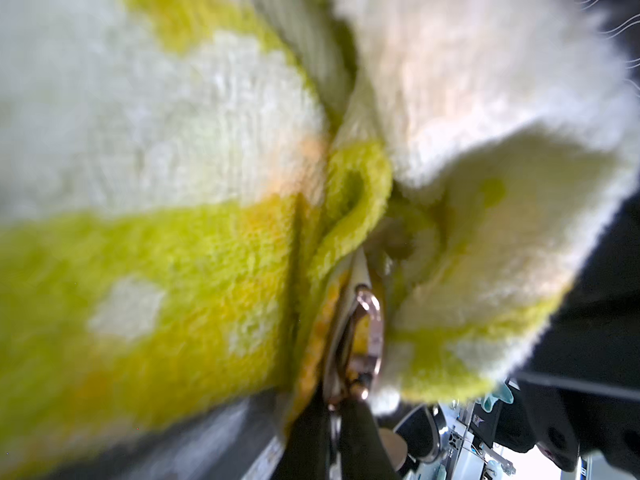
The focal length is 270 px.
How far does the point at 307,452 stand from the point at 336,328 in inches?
1.01

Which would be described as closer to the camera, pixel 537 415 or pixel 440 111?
pixel 440 111

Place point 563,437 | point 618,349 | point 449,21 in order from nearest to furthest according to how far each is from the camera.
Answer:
point 449,21, point 618,349, point 563,437

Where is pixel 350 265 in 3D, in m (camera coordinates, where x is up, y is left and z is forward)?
(-0.006, -0.008, 0.073)

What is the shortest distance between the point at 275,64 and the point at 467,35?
31 mm

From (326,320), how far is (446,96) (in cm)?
5.6

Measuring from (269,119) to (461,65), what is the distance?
3.3 cm

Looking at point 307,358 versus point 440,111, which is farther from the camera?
point 307,358

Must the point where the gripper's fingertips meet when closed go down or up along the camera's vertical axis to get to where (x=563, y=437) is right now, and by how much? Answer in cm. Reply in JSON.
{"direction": "down", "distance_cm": 2.4}

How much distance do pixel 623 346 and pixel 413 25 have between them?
0.277 feet

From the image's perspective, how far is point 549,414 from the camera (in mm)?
101

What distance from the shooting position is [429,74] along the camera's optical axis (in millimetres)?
43

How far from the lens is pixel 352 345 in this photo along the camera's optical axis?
75mm

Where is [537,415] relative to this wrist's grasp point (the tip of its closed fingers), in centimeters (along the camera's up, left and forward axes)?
(-2.1, -8.2, 0.9)

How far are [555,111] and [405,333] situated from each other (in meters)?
0.06

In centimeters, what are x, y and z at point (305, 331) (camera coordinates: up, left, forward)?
(-2.3, 0.4, 7.5)

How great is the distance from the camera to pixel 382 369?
0.252 feet

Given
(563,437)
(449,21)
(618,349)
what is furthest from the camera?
(563,437)

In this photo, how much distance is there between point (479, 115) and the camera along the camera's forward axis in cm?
4.5

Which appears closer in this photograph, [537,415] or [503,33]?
[503,33]

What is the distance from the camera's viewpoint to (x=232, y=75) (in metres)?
0.04

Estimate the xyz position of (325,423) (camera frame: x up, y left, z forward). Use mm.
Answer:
(-43, -2, 70)

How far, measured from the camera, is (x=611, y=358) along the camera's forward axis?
0.207 feet

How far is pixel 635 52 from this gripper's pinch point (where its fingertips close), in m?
0.67

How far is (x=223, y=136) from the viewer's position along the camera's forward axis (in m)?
0.04

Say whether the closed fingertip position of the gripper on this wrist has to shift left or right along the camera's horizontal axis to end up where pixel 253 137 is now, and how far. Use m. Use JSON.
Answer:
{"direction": "left", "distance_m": 0.019}

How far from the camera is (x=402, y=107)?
0.05m
